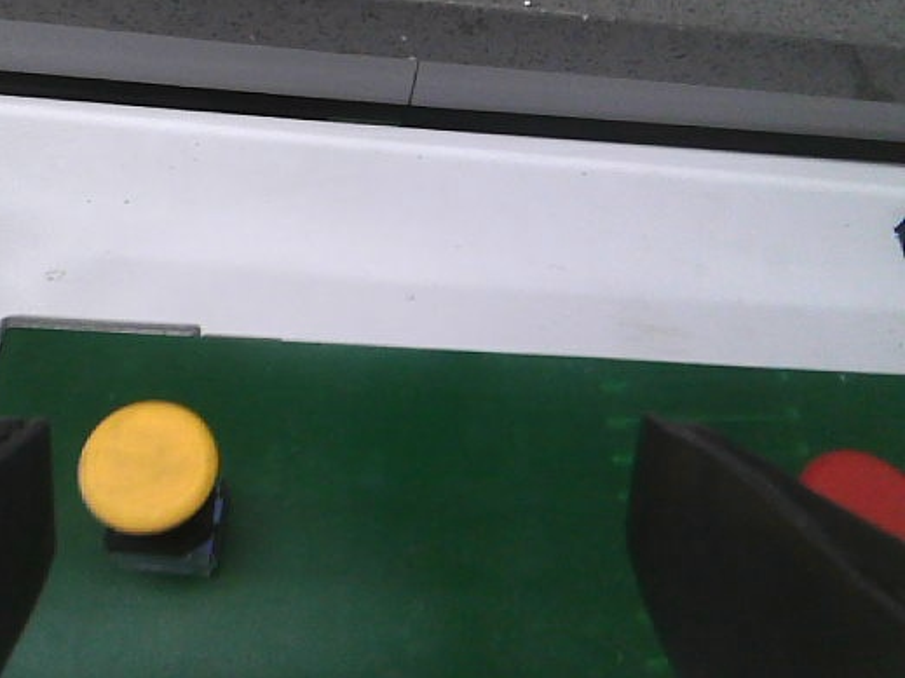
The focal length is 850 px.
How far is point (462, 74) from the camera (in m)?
0.469
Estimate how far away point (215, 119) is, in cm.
49.0
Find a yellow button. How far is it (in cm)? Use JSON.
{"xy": [150, 455], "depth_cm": 25.2}
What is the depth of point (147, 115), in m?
0.487
